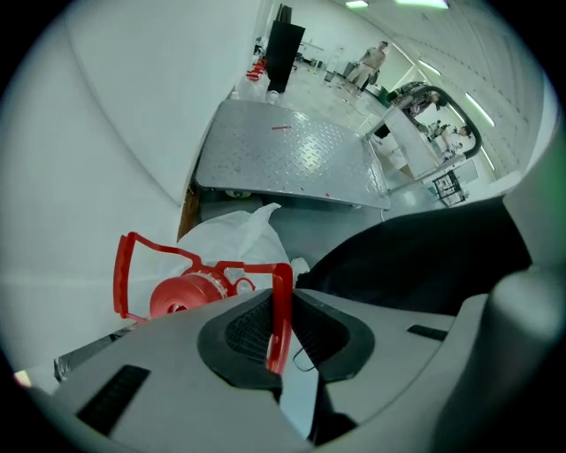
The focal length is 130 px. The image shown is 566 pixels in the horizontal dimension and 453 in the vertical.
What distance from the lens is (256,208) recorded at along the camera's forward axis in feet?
2.04

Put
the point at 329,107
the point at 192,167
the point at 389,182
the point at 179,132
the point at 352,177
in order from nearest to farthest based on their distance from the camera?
the point at 179,132 → the point at 192,167 → the point at 352,177 → the point at 389,182 → the point at 329,107

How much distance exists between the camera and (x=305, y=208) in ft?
2.48

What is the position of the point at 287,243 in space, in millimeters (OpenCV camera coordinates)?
(37, 93, 676)

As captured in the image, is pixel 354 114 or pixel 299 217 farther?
pixel 354 114

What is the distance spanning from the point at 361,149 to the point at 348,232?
600mm

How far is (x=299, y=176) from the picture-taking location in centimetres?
58.3

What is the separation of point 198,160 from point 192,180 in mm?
95

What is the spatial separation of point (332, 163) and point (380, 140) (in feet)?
8.55

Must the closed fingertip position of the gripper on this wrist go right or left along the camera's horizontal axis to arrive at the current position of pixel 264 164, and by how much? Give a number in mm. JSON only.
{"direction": "left", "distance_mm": 76}

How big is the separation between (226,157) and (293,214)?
434 millimetres

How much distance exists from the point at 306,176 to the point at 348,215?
0.44 meters

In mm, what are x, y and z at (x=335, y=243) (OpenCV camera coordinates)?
(327, 108, 756)

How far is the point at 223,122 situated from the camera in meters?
0.55

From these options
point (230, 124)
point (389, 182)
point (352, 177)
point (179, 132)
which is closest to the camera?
point (179, 132)

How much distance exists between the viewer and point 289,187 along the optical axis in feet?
1.83

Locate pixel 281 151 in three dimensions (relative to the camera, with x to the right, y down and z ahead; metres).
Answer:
(0.005, -0.353, 0.589)

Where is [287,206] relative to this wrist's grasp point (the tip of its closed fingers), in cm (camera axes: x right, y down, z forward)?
(3.2, -15.8, 61.8)

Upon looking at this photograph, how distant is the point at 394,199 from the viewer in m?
1.10

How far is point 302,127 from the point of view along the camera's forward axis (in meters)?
0.68

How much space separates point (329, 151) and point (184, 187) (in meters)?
0.75

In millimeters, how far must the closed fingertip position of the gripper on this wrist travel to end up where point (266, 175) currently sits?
508

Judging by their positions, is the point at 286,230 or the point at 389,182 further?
the point at 389,182

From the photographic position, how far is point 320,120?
2.491 feet

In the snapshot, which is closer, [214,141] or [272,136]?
[214,141]

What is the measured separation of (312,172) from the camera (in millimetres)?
608
